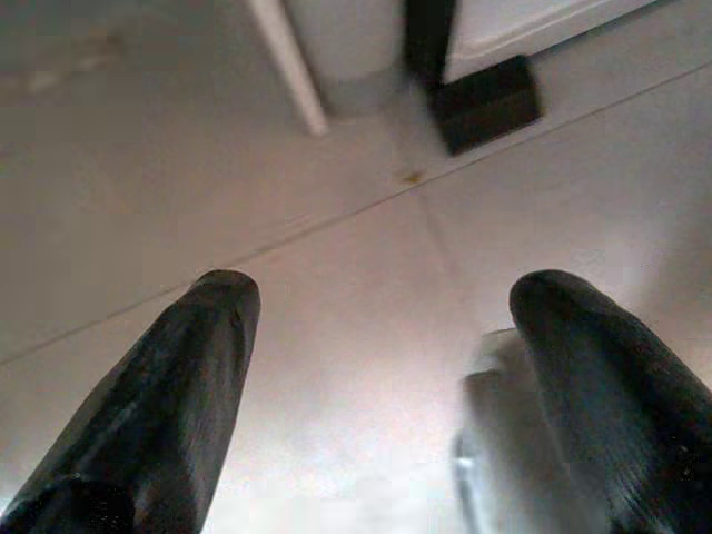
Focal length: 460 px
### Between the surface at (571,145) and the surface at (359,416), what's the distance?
approx. 39.3cm

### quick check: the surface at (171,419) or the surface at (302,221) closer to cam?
the surface at (171,419)

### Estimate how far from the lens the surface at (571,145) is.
approx. 52.1cm

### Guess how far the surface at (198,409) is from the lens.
approx. 6.5cm

